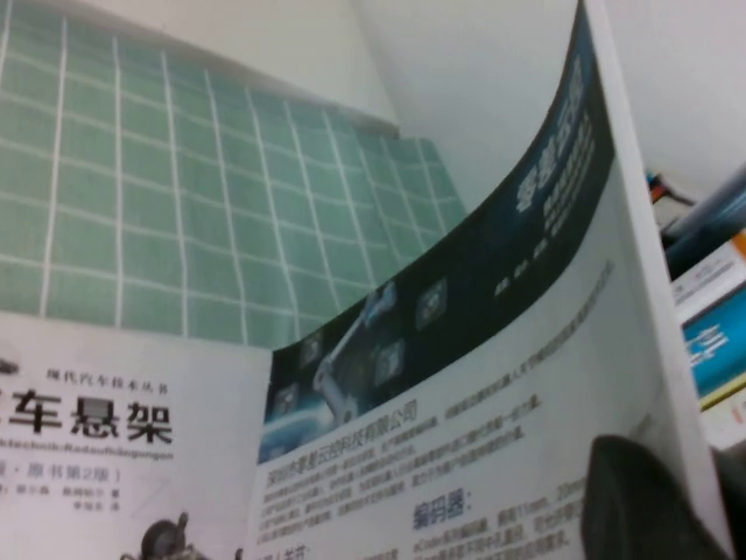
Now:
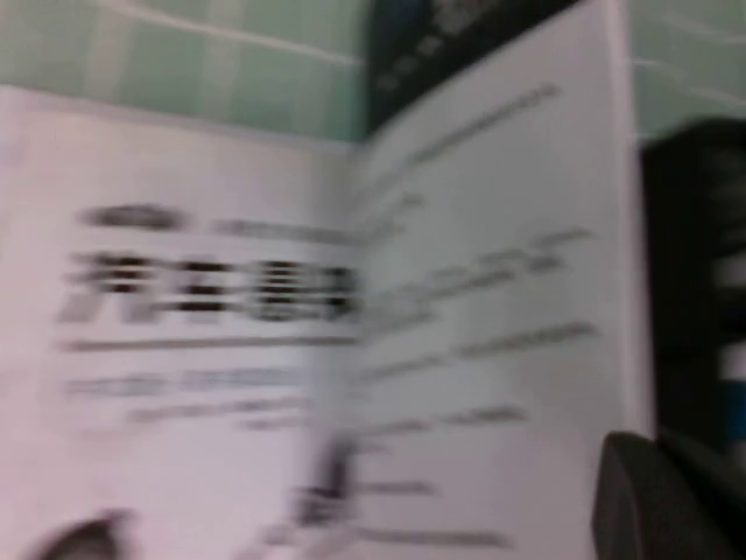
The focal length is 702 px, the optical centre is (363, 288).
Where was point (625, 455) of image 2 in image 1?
on the gripper
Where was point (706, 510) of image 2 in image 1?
on the gripper
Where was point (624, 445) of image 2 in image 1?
on the gripper
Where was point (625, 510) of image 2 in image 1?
on the gripper
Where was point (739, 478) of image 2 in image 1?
on the gripper
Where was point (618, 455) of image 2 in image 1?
on the gripper
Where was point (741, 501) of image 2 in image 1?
on the gripper
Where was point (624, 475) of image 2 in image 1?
on the gripper
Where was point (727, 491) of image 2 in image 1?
on the gripper
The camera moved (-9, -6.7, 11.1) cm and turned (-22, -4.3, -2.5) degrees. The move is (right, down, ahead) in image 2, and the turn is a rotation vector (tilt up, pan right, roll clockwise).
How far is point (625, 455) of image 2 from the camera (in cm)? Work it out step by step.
Match in image 1: it moves with the camera, so can't triangulate
Depth by eye ~ 10.4 cm
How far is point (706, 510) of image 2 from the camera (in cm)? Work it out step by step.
Match in image 1: it moves with the camera, so can't triangulate
Depth by eye ~ 9.0 cm
